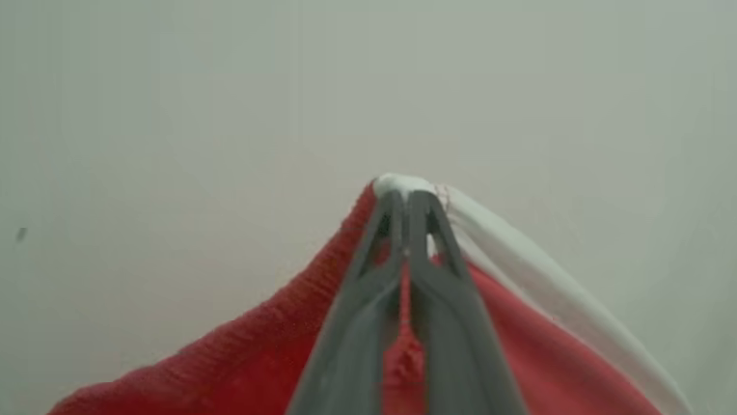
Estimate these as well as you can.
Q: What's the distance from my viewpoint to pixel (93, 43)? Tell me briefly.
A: Pixel (93, 43) sits about 26.3 centimeters away.
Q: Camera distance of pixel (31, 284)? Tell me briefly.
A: Roughly 28.0 centimeters.
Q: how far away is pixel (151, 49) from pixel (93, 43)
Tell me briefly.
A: I get 3.0 centimeters.
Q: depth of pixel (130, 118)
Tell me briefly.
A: Around 27.9 centimeters.
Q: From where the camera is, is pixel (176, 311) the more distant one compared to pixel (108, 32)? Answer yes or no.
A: Yes.
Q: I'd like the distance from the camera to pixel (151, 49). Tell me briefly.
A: Roughly 27.8 centimeters.
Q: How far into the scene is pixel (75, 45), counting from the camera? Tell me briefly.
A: The camera is 26.0 centimeters from pixel (75, 45).
